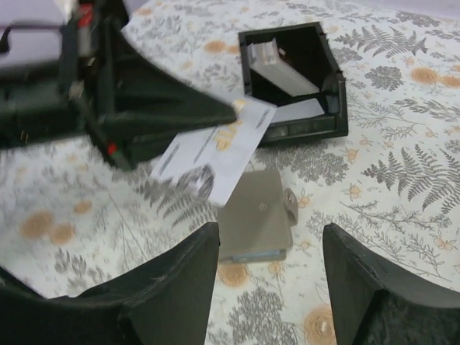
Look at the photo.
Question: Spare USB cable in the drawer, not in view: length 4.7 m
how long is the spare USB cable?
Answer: The spare USB cable is 4.7 m long.

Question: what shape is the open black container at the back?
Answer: Rectangular

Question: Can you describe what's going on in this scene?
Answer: A black gripper on the left is holding a white card over a table with a leaf-and-flower patterned cover. Below the card is a grey-beige holder, and behind it sits an open black box with pale items inside. Two dark fingers of the camera's own gripper show at the bottom edge.

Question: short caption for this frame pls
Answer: Robot gripper holding a white card

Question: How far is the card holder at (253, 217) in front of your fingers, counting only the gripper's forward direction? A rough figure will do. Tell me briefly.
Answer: Looks like 13 cm.

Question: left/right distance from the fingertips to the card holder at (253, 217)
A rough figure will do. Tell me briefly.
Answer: It's 2 cm left.

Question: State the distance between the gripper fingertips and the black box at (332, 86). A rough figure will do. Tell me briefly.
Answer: It's 33 cm.

